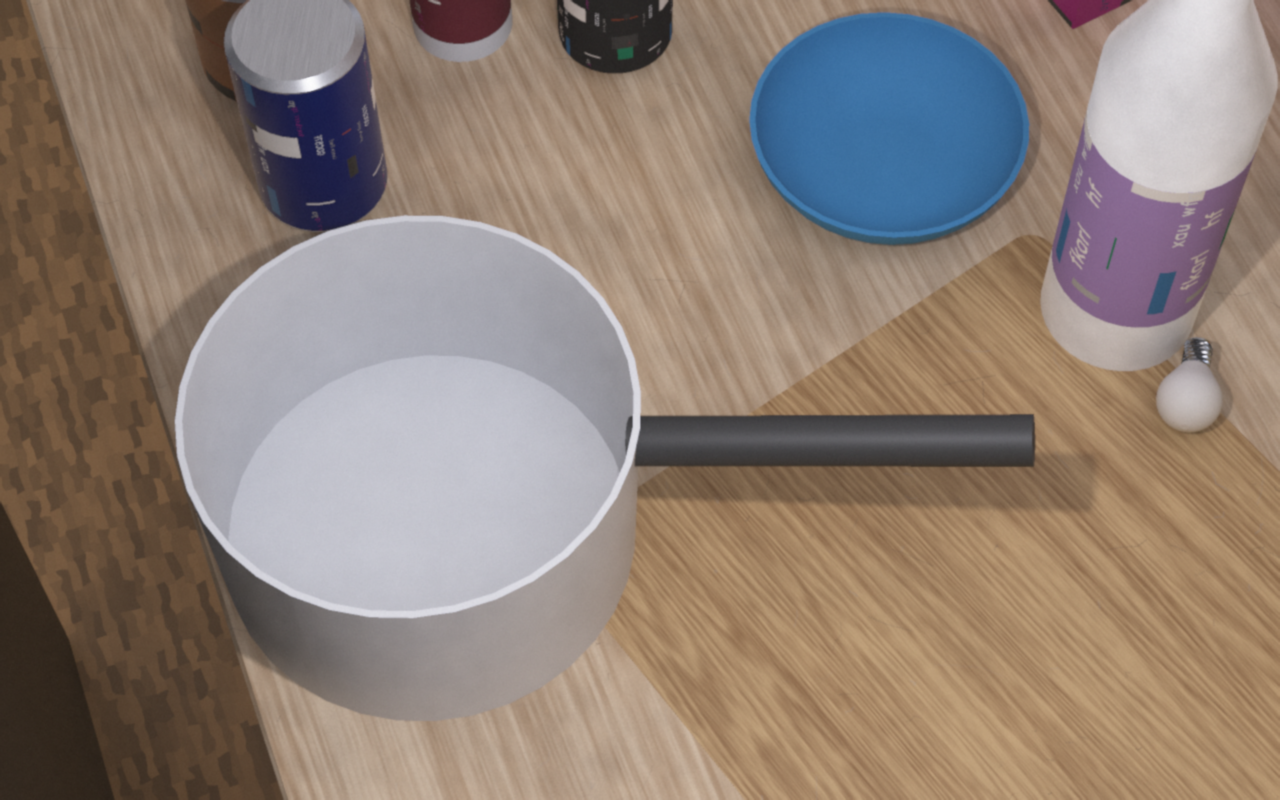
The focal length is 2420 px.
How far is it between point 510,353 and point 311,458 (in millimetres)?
108

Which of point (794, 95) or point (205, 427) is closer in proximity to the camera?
point (205, 427)

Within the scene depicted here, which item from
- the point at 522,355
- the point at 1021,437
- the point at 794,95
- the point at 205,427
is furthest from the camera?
the point at 794,95

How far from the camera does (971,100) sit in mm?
1247

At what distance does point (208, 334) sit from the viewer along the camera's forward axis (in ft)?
3.480

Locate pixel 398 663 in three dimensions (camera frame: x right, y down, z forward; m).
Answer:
(-0.103, 0.112, 1.034)

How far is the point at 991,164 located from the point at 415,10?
0.309m

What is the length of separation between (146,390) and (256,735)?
354 millimetres

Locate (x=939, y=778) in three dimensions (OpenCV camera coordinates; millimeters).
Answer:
(133, 168, 1077)

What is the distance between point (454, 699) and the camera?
1.073 meters

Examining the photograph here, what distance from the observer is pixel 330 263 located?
43.40 inches

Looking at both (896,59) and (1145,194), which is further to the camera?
(896,59)

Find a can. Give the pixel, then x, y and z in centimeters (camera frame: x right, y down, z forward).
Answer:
(308, 110), at (-15.5, -13.6, 113.7)

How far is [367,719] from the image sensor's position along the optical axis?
1093mm

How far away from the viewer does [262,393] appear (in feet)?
3.730

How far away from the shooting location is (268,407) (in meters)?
1.150

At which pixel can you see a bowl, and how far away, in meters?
[889, 127], 1.253 meters

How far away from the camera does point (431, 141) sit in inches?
49.43

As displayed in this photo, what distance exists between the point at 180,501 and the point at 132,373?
0.465 feet
